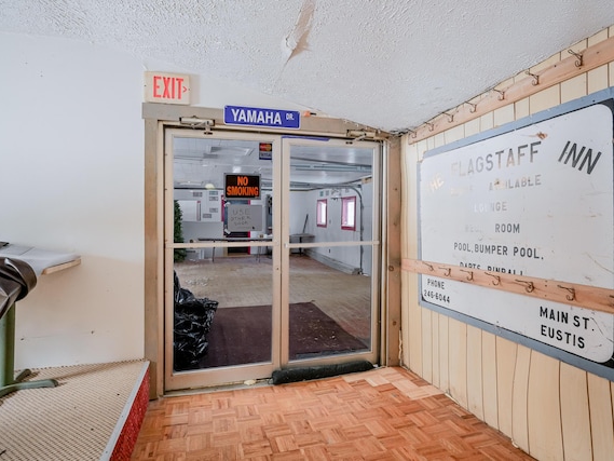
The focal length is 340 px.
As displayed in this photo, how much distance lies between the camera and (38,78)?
2.39 metres

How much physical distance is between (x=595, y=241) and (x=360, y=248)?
6603mm

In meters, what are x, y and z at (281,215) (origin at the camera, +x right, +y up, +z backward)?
(-0.23, 0.13, -2.95)

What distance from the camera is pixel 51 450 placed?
5.19 ft

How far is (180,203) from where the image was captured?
10.9 meters

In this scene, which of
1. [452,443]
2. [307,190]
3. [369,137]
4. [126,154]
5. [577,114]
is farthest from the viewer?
[307,190]

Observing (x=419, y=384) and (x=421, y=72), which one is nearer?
(x=421, y=72)

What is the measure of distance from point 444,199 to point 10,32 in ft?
10.8

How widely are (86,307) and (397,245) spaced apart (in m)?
2.59

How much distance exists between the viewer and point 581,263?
1.66 m

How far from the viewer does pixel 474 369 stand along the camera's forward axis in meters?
2.35

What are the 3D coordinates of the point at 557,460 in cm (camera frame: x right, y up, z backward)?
(131, -121, -180)

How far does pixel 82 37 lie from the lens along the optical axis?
7.90 ft

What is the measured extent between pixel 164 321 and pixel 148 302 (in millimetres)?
210

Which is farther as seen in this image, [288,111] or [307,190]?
[307,190]

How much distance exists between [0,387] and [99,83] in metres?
2.11

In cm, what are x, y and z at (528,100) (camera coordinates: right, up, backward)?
(126, 74, -195)

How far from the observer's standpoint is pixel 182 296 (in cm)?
372

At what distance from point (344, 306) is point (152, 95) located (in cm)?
400

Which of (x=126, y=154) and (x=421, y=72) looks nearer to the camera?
(x=421, y=72)

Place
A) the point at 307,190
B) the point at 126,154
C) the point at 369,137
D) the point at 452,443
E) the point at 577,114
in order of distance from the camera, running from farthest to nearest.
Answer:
the point at 307,190, the point at 369,137, the point at 126,154, the point at 452,443, the point at 577,114

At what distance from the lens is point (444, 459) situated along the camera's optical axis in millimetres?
1921

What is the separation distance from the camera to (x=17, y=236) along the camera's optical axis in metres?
2.37
